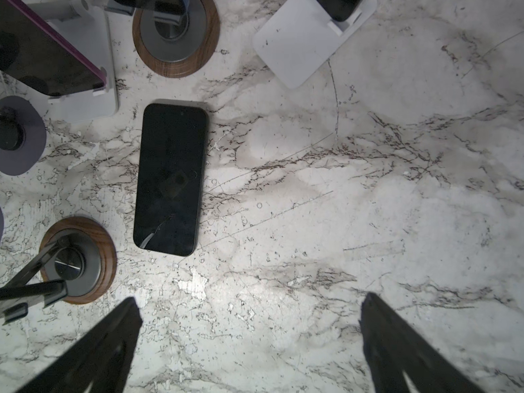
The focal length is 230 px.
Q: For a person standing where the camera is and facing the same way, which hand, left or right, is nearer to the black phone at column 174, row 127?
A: left
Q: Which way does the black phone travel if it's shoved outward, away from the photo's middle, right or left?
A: left
